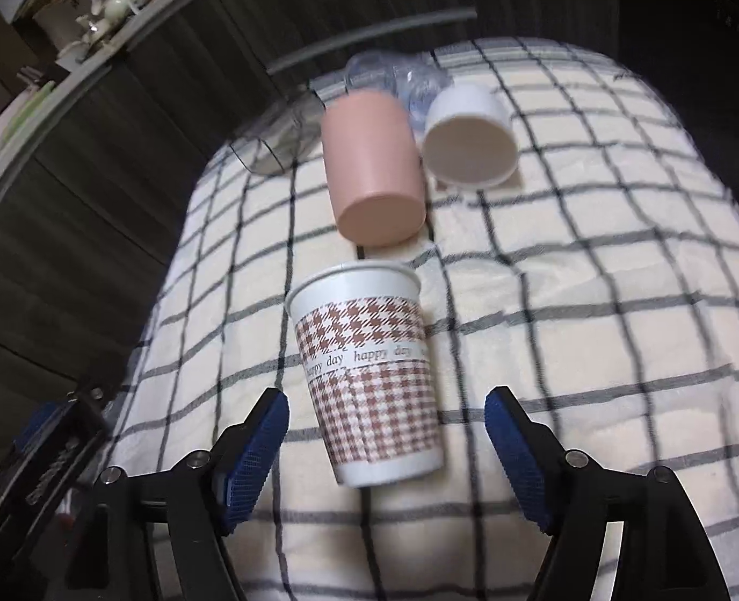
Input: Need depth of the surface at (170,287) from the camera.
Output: 30.5 centimetres
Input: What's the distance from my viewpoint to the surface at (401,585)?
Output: 12.8 centimetres
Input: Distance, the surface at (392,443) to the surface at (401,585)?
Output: 9.8 centimetres
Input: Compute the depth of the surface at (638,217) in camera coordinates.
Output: 17.1 centimetres
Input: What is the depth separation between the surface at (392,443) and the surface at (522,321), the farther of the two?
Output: 5.2 centimetres
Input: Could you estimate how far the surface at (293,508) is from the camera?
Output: 16.7 centimetres
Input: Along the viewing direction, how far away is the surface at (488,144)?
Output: 19.0 centimetres
